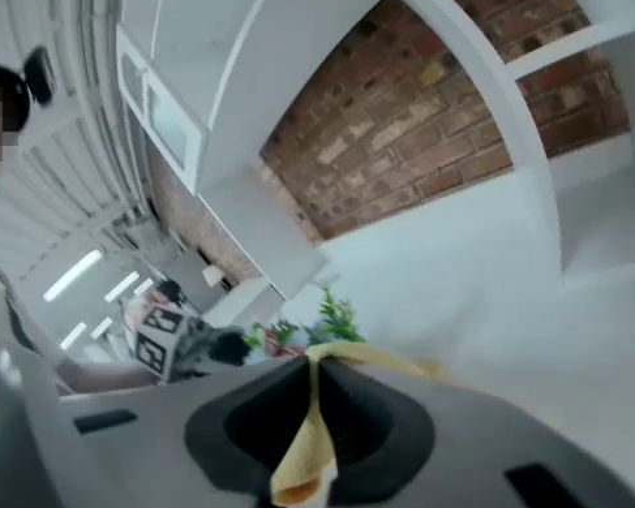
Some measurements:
Input: Is the spot at pixel (168,98) nearer to the point the photo was taken from than the spot at pixel (256,192)?
Output: Yes.
Input: How far is the spot at pixel (309,237) from me, looking through this camera in millimeters? Tell me briefly.
Output: Roughly 931 millimeters from the viewpoint.
Input: what is distance of the spot at pixel (224,349) to the camera
Measure in millimeters. Tell me briefly.
Output: Depth: 277 millimeters.
Input: How far is the spot at pixel (140,235) from where the picture was taken in millimeters? Answer in a sentence.
Output: The spot at pixel (140,235) sits about 3100 millimeters away.
